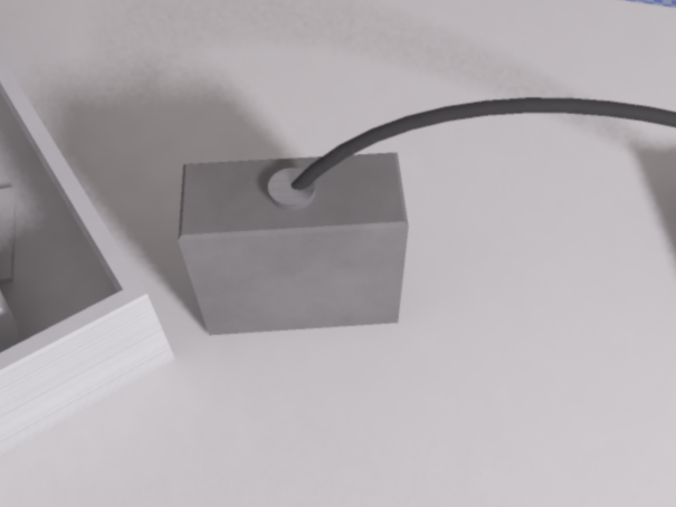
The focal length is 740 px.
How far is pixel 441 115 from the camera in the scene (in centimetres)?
34.9

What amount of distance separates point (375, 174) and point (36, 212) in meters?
0.254

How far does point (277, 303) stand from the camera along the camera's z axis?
1.410 feet

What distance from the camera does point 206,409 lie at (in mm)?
430

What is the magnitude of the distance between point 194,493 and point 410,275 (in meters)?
0.187

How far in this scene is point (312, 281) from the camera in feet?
1.356

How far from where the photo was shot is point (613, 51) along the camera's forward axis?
60.1 cm

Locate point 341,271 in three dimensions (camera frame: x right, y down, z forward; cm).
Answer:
(0.2, 1.0, 40.7)

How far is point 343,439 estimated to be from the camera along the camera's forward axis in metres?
0.419

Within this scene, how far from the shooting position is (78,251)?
49.1 centimetres

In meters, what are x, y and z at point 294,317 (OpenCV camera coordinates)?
(-0.026, 0.038, 0.445)

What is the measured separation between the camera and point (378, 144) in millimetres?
546

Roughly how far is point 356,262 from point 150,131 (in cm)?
23.6

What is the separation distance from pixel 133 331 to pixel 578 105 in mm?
255

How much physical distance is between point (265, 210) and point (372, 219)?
55 mm

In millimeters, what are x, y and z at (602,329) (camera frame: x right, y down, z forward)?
(163, 47, 456)

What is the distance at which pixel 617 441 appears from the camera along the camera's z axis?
0.416 metres
